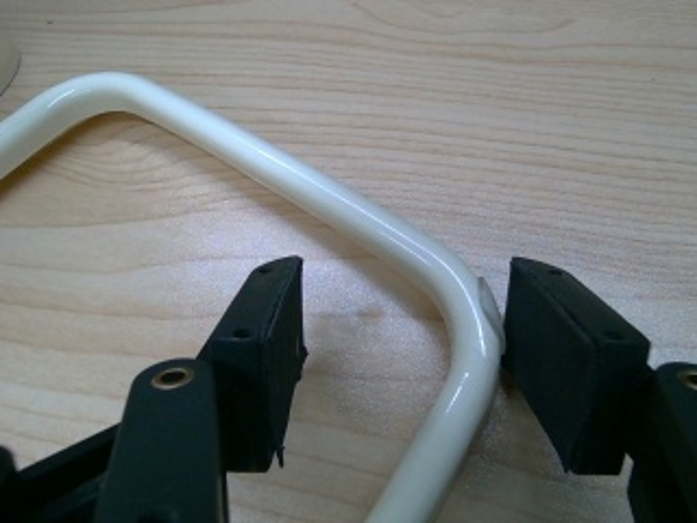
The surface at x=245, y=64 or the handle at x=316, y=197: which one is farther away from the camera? the surface at x=245, y=64
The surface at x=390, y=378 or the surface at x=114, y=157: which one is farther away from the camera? the surface at x=114, y=157
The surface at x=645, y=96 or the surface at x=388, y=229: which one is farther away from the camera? the surface at x=645, y=96
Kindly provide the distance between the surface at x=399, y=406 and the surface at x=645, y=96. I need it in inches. 4.6 inches
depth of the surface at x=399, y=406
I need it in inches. 4.2 inches
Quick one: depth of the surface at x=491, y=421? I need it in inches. 4.0 inches
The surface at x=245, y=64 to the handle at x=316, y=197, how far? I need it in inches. 3.1 inches
